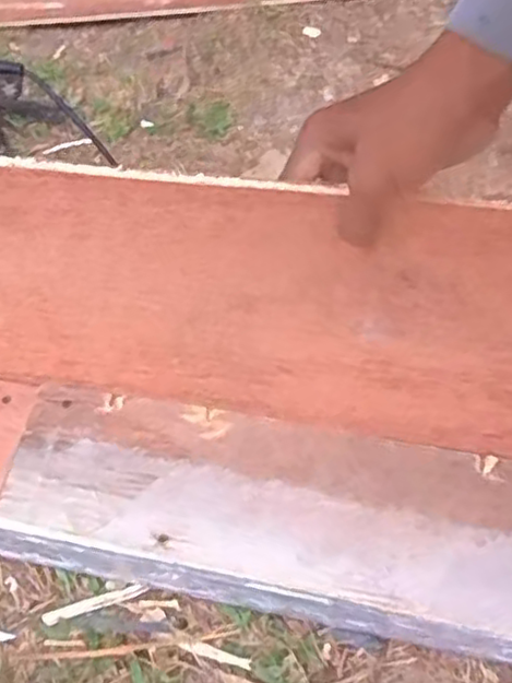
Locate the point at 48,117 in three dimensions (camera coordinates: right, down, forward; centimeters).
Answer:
(-30.9, -33.2, 104.8)

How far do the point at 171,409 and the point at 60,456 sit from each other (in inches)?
3.92

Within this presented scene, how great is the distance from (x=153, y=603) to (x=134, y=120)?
713 millimetres

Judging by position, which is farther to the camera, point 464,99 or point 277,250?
point 277,250

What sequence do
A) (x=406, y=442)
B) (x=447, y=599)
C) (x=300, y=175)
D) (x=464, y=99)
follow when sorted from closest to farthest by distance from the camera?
(x=464, y=99), (x=300, y=175), (x=447, y=599), (x=406, y=442)

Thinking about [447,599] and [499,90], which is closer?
[499,90]

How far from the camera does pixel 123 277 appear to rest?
1.605ft

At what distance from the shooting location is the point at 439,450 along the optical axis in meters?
0.58

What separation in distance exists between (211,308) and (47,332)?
145 mm

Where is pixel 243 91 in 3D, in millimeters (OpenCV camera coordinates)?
(-21, -370, 1081)

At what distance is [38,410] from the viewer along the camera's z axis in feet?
1.97

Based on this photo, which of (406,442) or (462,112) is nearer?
(462,112)

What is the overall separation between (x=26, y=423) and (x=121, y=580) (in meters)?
0.15

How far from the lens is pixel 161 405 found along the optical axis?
0.61m

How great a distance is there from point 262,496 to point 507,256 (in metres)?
0.26

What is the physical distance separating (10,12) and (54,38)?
0.11 meters

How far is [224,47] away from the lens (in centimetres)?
116.4

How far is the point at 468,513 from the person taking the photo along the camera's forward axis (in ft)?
1.83

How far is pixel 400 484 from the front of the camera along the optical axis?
1.865 feet

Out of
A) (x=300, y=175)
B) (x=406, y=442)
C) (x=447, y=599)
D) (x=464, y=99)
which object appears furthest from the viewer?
(x=406, y=442)

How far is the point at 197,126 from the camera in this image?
1026 millimetres

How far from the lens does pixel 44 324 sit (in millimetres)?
549

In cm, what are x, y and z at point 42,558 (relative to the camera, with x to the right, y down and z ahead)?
(-18.2, 18.4, 60.1)
